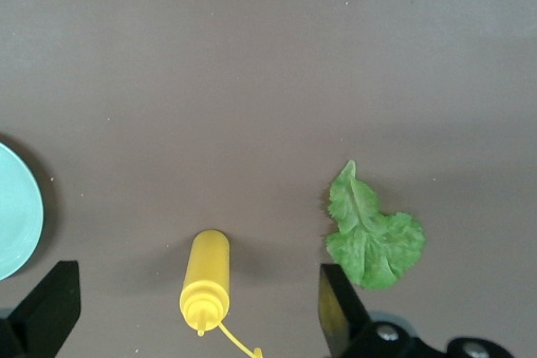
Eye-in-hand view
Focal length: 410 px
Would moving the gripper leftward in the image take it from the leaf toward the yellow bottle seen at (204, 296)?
yes
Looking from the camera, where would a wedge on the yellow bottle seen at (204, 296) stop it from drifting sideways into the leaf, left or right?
right
